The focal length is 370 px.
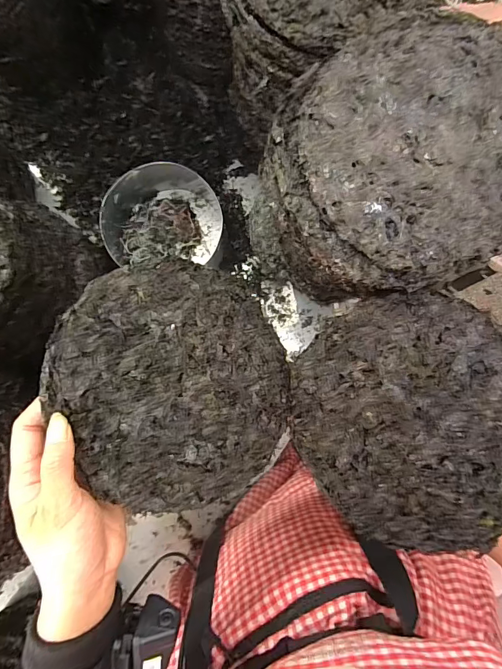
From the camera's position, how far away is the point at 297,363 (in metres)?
0.344

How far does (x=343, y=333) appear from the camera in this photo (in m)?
0.322

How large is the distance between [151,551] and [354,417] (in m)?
0.479

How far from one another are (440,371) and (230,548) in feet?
1.050

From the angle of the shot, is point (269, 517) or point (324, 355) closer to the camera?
point (324, 355)

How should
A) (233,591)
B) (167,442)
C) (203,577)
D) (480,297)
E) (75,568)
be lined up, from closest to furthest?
(75,568)
(167,442)
(233,591)
(203,577)
(480,297)

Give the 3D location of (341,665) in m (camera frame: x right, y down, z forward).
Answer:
(0.056, 0.201, 0.236)

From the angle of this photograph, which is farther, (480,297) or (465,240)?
(480,297)

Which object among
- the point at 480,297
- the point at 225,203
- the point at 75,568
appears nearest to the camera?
the point at 75,568

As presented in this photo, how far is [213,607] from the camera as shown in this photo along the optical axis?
0.395 metres

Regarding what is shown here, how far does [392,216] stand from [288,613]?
1.163ft

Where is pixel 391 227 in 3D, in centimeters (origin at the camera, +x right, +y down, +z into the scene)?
(10.6, -8.2, 27.3)

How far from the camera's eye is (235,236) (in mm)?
641

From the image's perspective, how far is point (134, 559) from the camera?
62.5 centimetres

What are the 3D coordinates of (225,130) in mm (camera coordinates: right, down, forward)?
(-43, -361, 641)

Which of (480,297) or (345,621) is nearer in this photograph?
(345,621)

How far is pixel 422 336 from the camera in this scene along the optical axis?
29.9 cm

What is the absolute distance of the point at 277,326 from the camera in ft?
2.089

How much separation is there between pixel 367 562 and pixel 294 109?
413 mm

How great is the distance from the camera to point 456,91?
0.882 ft

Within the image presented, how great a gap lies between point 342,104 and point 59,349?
0.928ft

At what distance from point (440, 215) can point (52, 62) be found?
24.49 inches

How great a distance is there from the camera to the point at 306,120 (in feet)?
0.900
